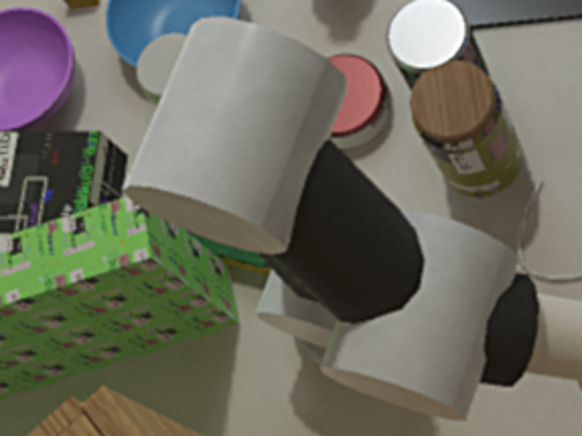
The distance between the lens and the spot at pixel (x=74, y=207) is 131.3 cm.
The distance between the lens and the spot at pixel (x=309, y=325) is 113.4 cm.
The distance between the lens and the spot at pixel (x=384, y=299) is 90.6 cm.
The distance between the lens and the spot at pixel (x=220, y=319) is 127.2 cm.
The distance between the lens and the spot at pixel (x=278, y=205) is 85.5 cm.
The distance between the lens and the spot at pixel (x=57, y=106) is 139.3 cm.
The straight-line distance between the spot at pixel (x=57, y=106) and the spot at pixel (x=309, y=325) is 40.1 cm.
